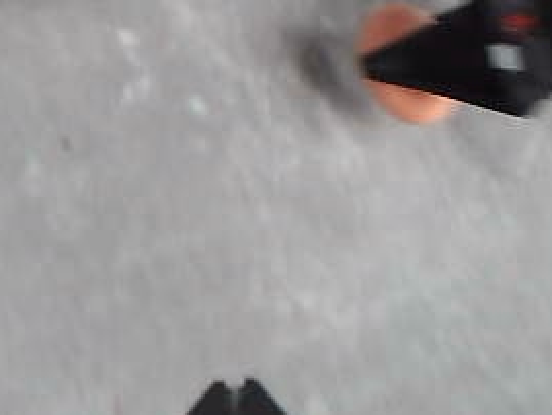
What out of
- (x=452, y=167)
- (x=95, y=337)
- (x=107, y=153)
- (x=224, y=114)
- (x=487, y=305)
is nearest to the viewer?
(x=95, y=337)

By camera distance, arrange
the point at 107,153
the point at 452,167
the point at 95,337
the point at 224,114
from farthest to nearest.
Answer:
the point at 452,167
the point at 224,114
the point at 107,153
the point at 95,337

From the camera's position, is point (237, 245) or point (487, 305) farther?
point (487, 305)

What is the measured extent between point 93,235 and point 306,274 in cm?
10.1

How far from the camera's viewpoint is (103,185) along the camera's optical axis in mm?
382

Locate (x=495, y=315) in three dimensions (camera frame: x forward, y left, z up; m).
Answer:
(0.468, -0.108, -0.053)

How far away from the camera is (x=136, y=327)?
360 millimetres

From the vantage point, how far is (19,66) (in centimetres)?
38.6

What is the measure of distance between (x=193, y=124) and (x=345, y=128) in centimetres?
8.9

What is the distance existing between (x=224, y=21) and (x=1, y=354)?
21.0 cm

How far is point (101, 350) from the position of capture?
34.9 cm

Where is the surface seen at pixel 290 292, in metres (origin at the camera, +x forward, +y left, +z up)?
(0.407, -0.006, -0.037)

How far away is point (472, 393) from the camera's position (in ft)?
1.430

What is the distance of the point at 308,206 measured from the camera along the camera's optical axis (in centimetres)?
43.6

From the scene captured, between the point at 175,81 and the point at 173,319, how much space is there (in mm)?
118

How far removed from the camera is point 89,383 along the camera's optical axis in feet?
1.117

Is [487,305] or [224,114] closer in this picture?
[224,114]

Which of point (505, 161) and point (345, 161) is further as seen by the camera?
point (505, 161)

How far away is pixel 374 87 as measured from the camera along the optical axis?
0.476 meters

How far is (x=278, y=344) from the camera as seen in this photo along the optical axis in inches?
15.42

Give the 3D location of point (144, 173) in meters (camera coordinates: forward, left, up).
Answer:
(0.395, 0.056, 0.014)

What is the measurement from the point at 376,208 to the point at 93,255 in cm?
15.4

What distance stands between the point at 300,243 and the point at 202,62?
0.099 meters
